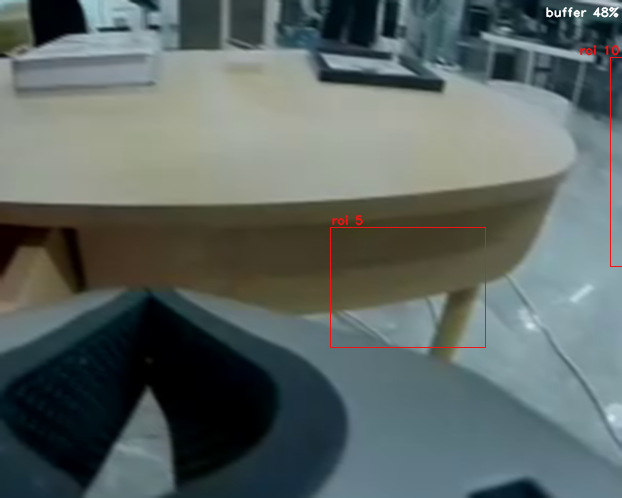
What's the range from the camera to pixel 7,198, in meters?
0.127

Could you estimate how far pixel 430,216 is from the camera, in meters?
0.256

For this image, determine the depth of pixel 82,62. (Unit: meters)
0.265

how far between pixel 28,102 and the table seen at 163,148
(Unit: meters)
0.182

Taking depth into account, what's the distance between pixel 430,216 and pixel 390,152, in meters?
0.052

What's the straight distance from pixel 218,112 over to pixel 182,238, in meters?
0.128

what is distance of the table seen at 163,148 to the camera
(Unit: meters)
0.200

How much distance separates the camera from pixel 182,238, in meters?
0.204

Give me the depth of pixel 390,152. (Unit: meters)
0.246

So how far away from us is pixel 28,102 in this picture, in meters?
0.227

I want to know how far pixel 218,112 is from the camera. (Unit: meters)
0.270

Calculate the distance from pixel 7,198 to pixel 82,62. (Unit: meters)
0.237

